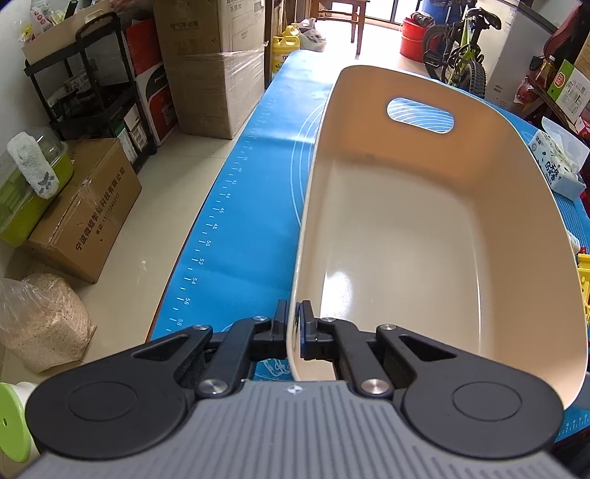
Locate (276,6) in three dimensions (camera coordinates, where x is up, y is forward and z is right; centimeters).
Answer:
(113.6, 97.4, -10.0)

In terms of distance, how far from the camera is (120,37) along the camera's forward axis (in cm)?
53.7

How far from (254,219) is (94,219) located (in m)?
0.65

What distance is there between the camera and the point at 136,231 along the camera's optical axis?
0.77 m

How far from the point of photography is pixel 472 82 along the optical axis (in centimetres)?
54.0

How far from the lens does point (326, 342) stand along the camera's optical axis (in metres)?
0.09

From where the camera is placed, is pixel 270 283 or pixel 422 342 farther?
pixel 270 283

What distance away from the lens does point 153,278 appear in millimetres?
702

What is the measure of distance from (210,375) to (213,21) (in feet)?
2.94

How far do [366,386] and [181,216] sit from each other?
0.85m

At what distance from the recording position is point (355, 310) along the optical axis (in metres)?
0.22

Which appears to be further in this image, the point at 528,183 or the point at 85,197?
the point at 85,197

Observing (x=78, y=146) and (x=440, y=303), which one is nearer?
(x=440, y=303)

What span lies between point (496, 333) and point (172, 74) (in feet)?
3.59

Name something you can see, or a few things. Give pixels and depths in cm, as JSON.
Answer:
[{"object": "bin", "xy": [406, 228], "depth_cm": 27.1}]

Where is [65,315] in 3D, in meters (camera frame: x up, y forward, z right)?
(-0.189, 0.496, -0.588)

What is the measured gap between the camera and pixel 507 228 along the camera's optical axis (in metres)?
0.22

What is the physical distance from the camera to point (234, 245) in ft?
0.83
